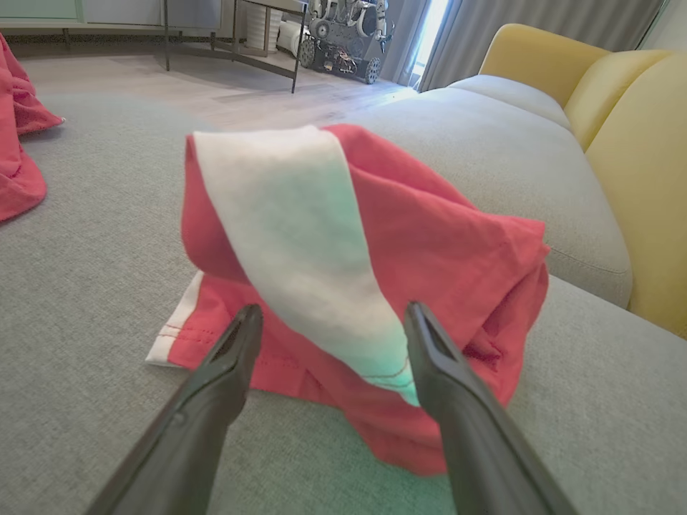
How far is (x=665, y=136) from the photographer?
0.710 m

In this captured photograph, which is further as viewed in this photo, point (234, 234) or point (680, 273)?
point (680, 273)

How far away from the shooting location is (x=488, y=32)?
310.9cm

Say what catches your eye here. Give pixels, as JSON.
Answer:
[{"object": "white band", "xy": [299, 237]}]

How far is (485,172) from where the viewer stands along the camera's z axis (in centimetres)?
57.5

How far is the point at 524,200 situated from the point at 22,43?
8.498ft

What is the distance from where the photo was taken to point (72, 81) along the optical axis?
152.6 cm

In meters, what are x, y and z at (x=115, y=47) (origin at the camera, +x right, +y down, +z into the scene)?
(-1.389, -1.283, 2.140)

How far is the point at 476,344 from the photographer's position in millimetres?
145

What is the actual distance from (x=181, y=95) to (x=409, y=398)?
6.378 ft

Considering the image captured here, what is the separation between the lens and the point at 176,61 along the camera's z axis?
85.46 inches

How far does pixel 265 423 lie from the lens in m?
0.138

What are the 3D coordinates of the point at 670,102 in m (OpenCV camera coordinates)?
(0.695, -0.329, 0.772)

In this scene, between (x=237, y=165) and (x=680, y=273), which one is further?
(x=680, y=273)

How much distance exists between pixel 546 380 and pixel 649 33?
3.461 meters

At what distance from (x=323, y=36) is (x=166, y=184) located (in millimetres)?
3319

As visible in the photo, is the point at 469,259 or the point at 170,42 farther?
the point at 170,42

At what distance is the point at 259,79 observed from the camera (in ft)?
7.555
